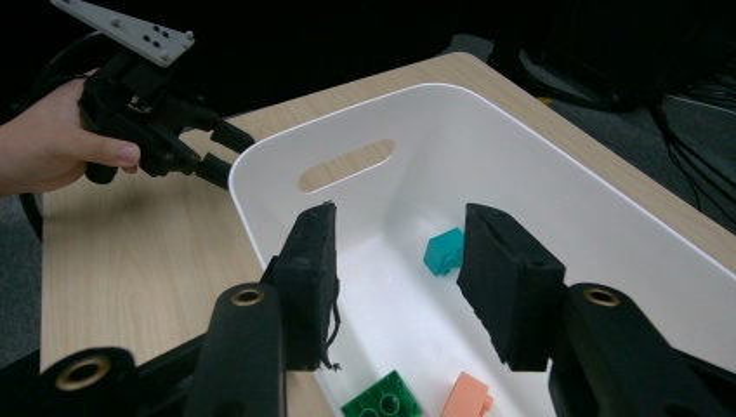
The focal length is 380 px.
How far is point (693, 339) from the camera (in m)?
0.20
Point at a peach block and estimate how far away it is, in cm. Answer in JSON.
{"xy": [466, 398], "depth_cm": 23.8}
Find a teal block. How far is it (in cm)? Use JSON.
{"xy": [443, 251], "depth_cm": 31.4}
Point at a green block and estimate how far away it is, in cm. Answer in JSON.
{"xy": [382, 398], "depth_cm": 24.9}
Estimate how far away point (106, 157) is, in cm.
28.7
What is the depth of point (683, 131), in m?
1.45
